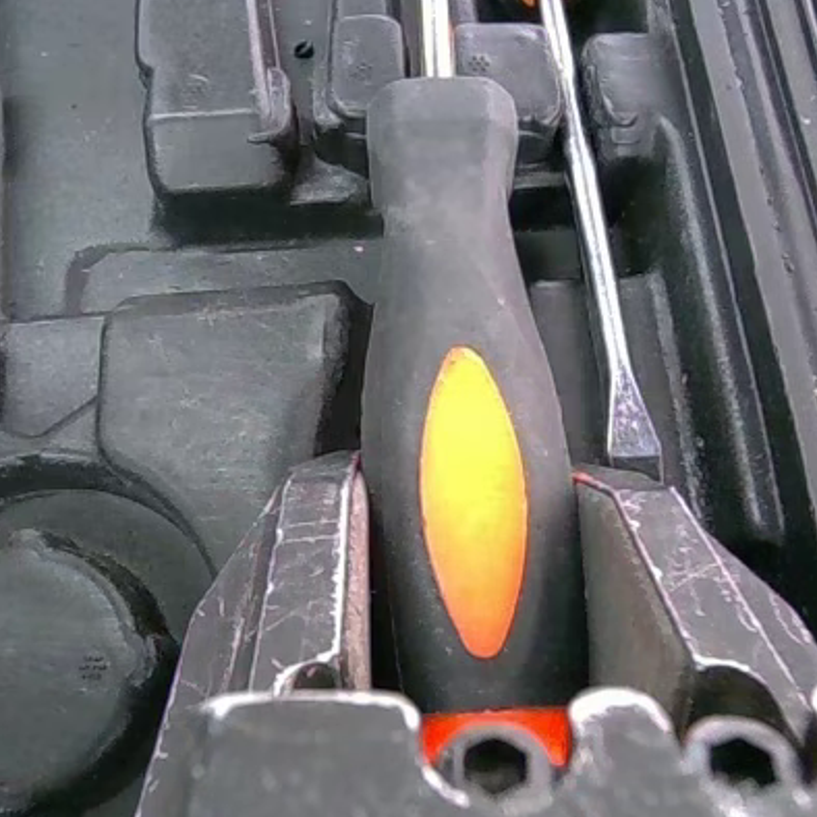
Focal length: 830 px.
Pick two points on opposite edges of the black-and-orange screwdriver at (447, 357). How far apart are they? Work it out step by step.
Real span ≈ 2.0 cm
Endpoints: (367, 370), (541, 343)
Span in pixels = √((541 − 367)² + (370 − 343)²) = 176 px
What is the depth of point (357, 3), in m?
0.133
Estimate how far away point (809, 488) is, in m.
0.100
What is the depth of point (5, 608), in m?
0.104
